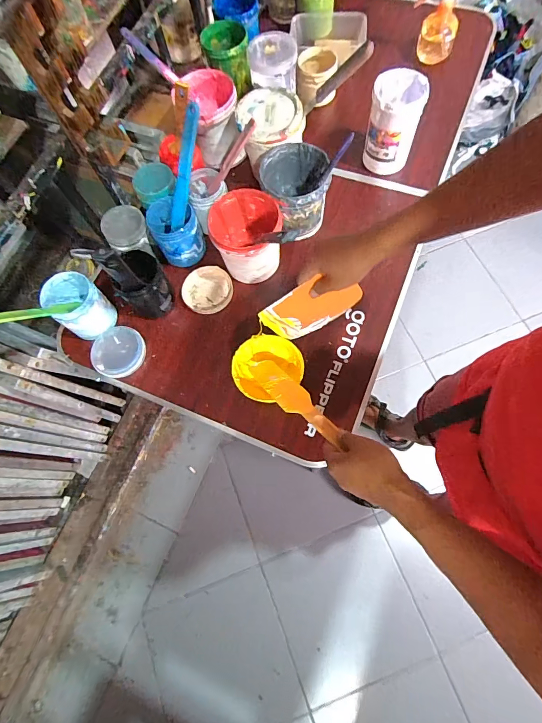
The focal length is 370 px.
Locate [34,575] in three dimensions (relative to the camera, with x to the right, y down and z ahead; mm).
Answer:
(-660, 597, 1022)

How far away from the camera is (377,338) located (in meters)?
0.664

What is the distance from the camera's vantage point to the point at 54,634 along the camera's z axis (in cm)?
107.4

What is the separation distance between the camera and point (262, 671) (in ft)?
3.533

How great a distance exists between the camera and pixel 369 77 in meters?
0.877

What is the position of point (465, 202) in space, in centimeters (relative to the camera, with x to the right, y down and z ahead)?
(20.3, -16.6, 38.4)

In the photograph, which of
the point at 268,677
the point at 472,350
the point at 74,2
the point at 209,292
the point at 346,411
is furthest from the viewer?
the point at 472,350

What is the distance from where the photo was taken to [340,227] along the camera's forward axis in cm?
77.1

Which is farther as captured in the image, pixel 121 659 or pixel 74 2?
pixel 121 659

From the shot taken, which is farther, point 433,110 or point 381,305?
point 433,110

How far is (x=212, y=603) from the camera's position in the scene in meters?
1.141

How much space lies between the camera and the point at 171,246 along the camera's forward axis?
0.682 meters

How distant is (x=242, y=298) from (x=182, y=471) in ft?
2.612

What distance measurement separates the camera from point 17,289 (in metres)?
1.424

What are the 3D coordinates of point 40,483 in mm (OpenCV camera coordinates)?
(-655, 348, 1044)

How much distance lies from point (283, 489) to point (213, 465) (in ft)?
0.829

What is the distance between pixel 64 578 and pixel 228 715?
0.611 metres

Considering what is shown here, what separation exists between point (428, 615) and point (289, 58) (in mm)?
1528

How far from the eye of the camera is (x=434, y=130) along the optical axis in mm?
875

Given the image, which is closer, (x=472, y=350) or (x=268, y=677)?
(x=268, y=677)

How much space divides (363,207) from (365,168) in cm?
9.2

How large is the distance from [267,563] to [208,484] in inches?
12.29

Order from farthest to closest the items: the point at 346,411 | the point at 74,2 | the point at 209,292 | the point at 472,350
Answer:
the point at 472,350, the point at 74,2, the point at 209,292, the point at 346,411
